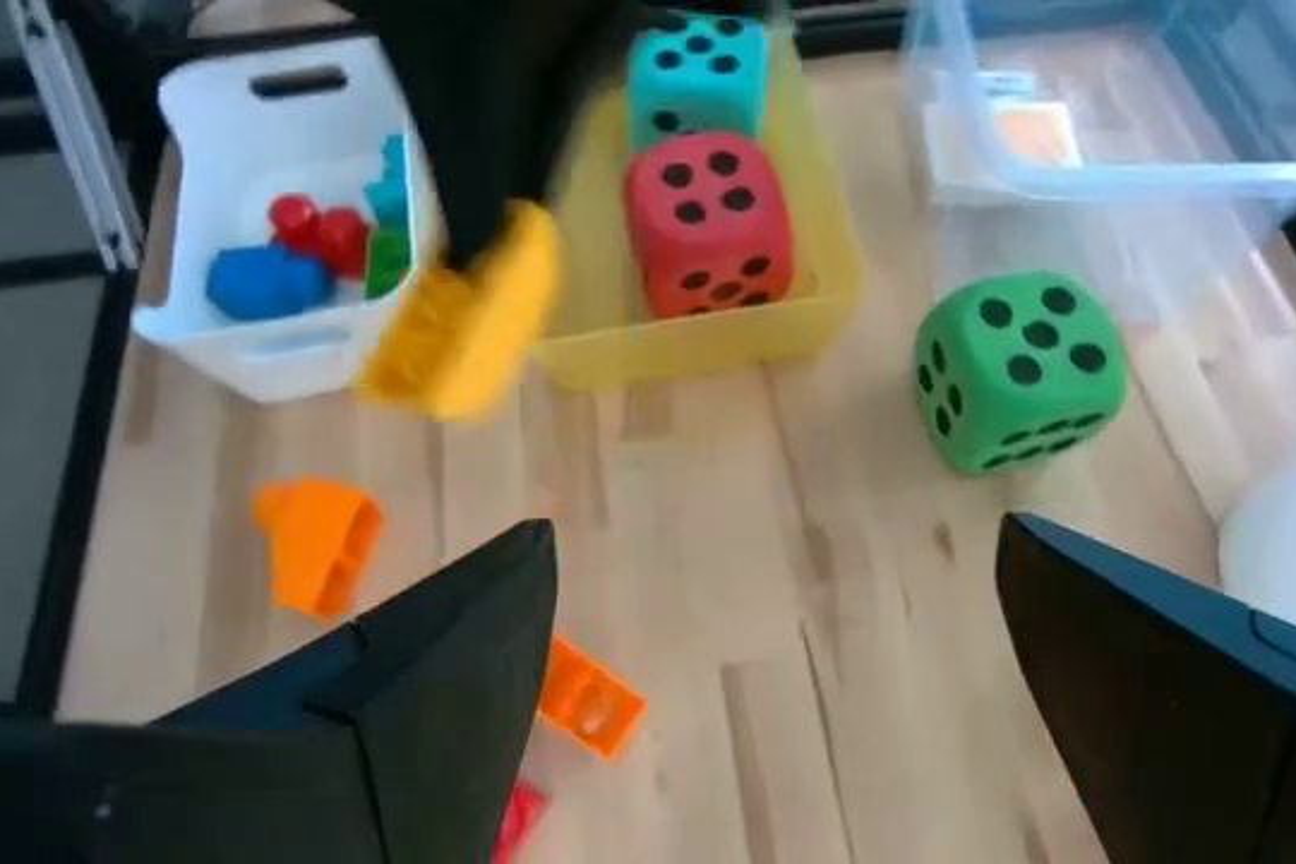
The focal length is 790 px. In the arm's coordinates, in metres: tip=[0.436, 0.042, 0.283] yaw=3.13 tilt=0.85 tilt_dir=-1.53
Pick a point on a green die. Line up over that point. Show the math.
Green die: at (1021, 349)
Where the gripper would land: (778, 755)
Error right in the picture ≈ 0.118 m
Error up in the picture ≈ 0.170 m
Picture right, in the arm's axes = (cos(yaw), sin(yaw)) = (cos(3.13), sin(3.13)) = (-1.000, 0.012)
Picture up, in the arm's axes = (-sin(yaw), cos(yaw)) = (-0.012, -1.000)
Move = error right · picture right + error up · picture up = 0.118 · (-1.000, 0.012) + 0.170 · (-0.012, -1.000) = (-0.120, -0.169) m
Goal = tip + move = (0.436, 0.042) + (-0.120, -0.169) = (0.316, -0.127) m
Distance to move = √((-0.120)² + (-0.169)²) = 0.207 m
Lined up before the move (within 0.02 m)? 0.207 ≥ 0.02, so no
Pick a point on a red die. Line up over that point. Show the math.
Red die: at (711, 236)
Where the gripper would land: (778, 755)
Error right in the picture ≈ -0.028 m
Error up in the picture ≈ 0.234 m
Picture right, in the arm's axes = (cos(yaw), sin(yaw)) = (cos(3.13), sin(3.13)) = (-1.000, 0.012)
Picture up, in the arm's axes = (-sin(yaw), cos(yaw)) = (-0.012, -1.000)
Move = error right · picture right + error up · picture up = -0.028 · (-1.000, 0.012) + 0.234 · (-0.012, -1.000) = (0.025, -0.234) m
Goal = tip + move = (0.436, 0.042) + (0.025, -0.234) = (0.461, -0.192) m
Distance to move = √(0.025² + (-0.234)²) = 0.235 m
Lined up before the move (within 0.02 m)? 0.235 ≥ 0.02, so no
